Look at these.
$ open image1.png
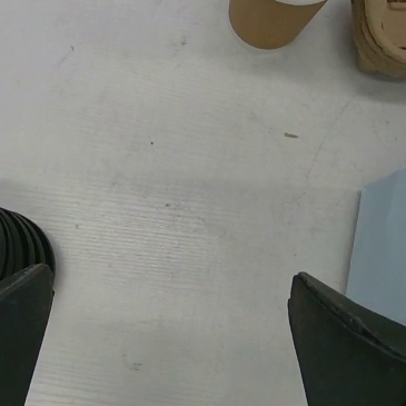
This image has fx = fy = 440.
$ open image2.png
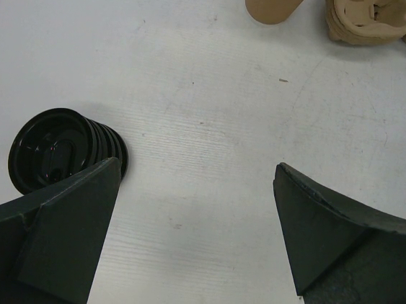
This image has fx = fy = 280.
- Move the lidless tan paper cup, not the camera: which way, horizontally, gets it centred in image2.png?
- Left
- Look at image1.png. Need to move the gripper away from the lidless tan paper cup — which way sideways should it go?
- Left
